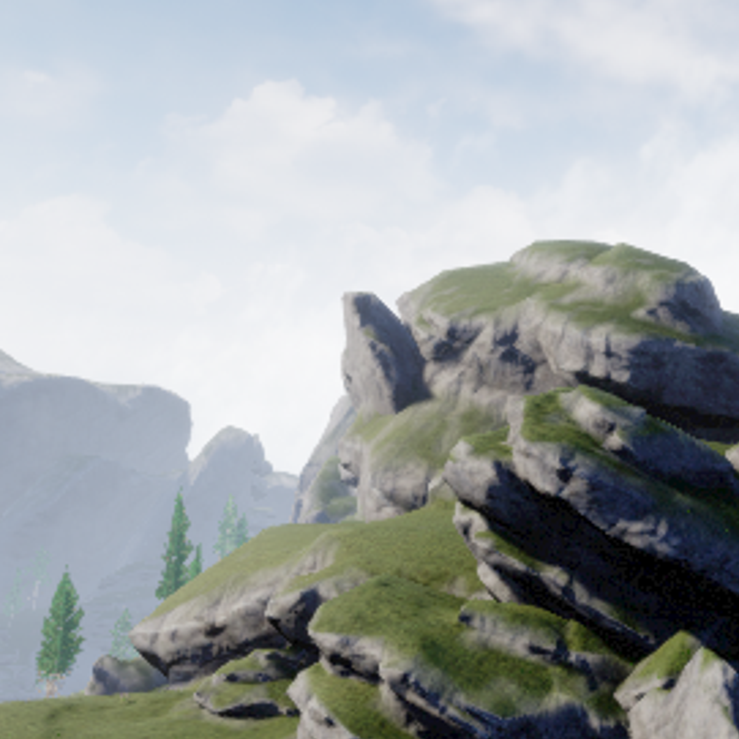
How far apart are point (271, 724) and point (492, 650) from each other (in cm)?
1278

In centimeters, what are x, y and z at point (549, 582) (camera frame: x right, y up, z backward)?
(855, -935, -4184)

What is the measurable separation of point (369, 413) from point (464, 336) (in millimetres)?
12338

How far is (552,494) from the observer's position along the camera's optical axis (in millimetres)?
40481

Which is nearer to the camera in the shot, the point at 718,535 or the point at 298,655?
the point at 718,535

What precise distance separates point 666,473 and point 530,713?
1126 centimetres

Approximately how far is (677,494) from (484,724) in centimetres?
1204

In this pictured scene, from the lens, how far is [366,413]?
83.5 metres

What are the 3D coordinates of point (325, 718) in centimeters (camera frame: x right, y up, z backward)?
(-119, -1355, -4009)

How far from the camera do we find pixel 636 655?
40111 mm

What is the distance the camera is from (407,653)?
40686 millimetres

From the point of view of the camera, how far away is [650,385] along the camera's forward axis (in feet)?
202

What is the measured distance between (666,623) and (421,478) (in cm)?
3137

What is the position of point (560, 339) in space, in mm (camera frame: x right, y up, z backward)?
(14997, 2416, -66912)

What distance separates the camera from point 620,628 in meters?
39.9

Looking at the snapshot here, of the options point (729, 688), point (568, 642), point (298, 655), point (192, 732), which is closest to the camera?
point (729, 688)

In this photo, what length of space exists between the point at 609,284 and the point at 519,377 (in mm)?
10721

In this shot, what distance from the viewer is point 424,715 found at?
3926 centimetres

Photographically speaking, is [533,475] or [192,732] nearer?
[533,475]

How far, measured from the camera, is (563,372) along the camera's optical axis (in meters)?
67.0

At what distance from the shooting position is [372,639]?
4197cm

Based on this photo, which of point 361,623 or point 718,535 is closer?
point 718,535

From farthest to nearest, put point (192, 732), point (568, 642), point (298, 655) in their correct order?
point (298, 655), point (192, 732), point (568, 642)
